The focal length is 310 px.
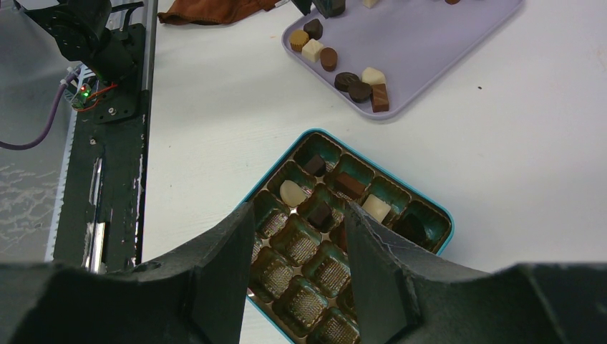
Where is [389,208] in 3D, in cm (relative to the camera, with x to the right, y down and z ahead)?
(9.4, 3.8, 33.1)

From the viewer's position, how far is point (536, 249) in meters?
0.315

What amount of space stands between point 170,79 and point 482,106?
45.1 centimetres

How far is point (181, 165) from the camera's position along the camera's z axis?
0.421 meters

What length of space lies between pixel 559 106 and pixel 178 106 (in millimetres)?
506

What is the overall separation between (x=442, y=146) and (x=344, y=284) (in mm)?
201

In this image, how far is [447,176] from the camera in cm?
35.9

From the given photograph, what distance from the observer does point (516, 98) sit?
0.384 m

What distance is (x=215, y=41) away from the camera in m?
0.504

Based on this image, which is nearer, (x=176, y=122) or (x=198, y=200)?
(x=198, y=200)

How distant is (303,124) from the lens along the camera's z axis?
0.417 m

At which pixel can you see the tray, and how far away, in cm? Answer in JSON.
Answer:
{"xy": [429, 43], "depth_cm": 43.3}

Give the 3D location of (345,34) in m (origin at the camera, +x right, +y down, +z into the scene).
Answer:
(0.065, -0.209, 0.463)

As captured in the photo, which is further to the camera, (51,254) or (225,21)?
(225,21)

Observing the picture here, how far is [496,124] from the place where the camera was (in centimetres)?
37.5

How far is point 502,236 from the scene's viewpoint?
32.5 cm

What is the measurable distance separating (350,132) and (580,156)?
0.259 meters
